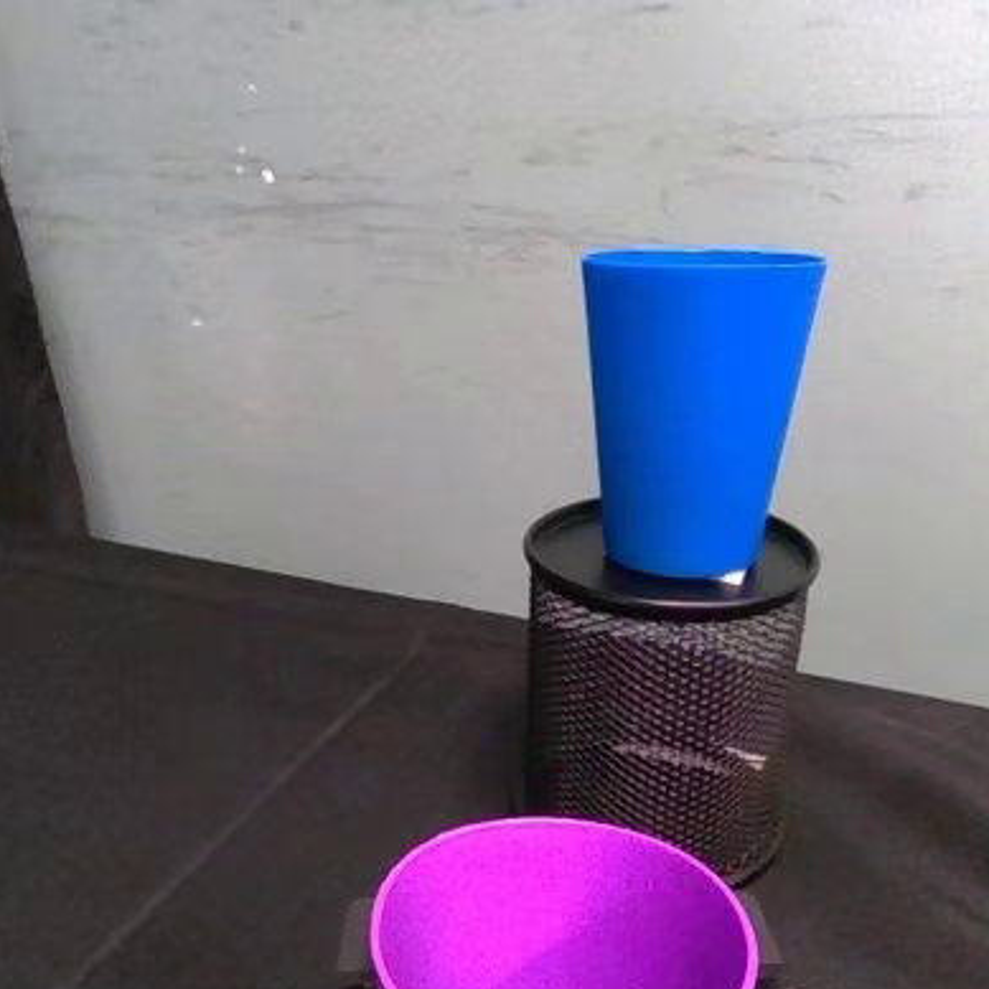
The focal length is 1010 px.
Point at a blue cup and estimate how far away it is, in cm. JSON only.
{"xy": [697, 331], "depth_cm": 24.0}
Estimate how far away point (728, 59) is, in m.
0.586
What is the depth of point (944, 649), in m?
0.666
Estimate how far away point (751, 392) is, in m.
0.249
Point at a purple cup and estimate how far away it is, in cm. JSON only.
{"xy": [568, 964], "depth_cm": 16.4}
